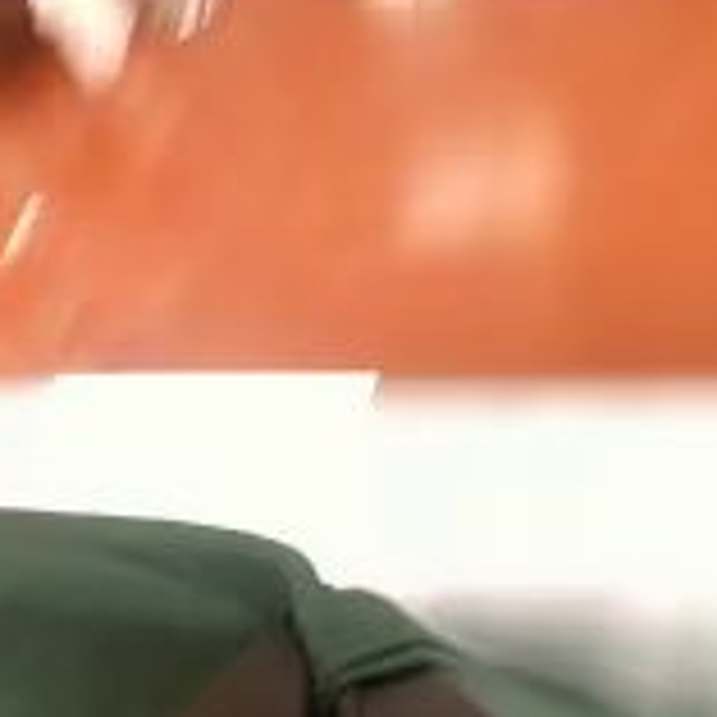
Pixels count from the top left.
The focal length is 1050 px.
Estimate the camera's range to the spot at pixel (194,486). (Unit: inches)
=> I'd estimate 31.4 in.
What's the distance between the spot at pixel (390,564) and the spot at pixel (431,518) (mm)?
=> ~42 mm
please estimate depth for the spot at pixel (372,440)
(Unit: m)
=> 0.769 m from the camera.
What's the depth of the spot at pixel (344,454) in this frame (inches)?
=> Looks like 30.3 in.
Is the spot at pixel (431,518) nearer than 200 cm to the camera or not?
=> yes
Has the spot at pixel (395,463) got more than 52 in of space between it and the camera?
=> no
